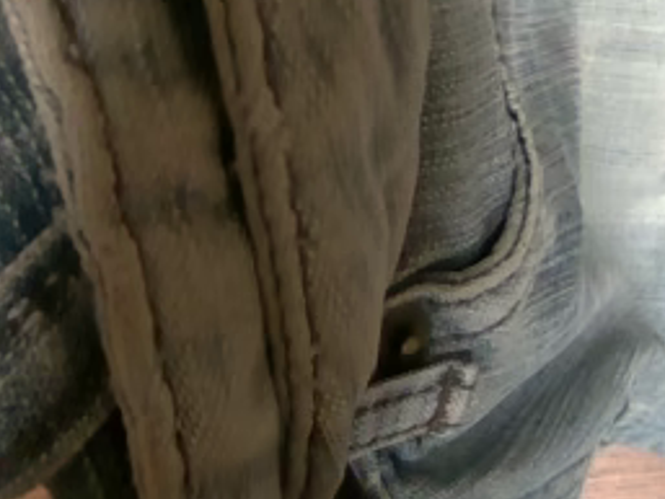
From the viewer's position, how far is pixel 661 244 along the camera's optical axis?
26.4 centimetres

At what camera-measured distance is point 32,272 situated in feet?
0.264

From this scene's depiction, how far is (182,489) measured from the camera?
0.070 meters

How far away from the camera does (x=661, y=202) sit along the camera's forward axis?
0.855ft

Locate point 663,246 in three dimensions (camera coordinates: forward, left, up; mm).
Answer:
(265, -99, 1)

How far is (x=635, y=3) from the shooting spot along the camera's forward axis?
242 millimetres

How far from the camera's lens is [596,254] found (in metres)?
0.259

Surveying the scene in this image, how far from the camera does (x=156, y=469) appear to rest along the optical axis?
7.1 centimetres

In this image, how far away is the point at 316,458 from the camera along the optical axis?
0.257 ft

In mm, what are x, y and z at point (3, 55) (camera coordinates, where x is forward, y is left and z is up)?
(76, 31, 18)

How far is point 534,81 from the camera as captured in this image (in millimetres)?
237

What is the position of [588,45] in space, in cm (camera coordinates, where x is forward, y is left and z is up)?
(24.2, -7.2, 5.8)
